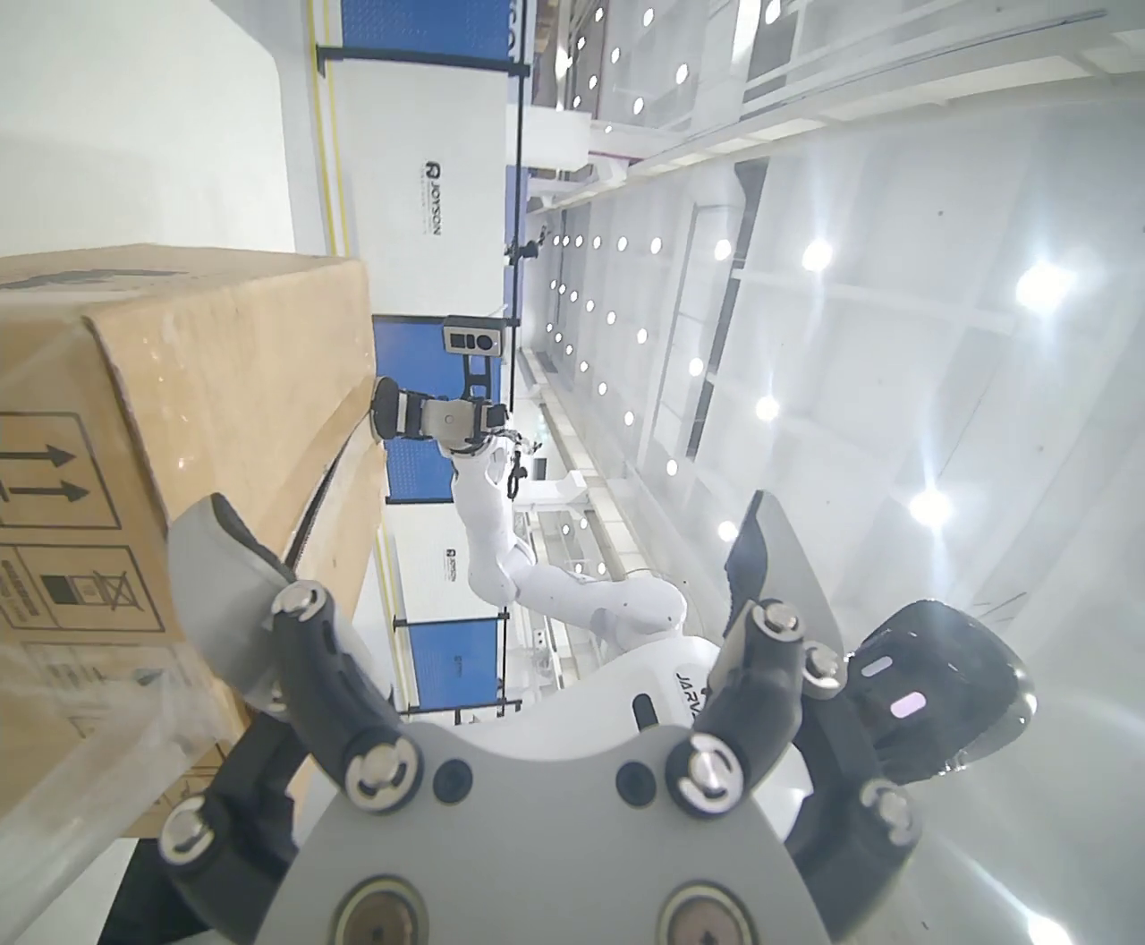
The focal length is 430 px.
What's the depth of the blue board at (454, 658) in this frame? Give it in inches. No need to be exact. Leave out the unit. 157
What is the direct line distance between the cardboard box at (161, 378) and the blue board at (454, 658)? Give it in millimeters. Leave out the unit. 4305
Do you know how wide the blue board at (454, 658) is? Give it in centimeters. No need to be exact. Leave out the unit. 79
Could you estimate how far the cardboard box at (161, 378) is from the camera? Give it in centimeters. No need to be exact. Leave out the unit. 11
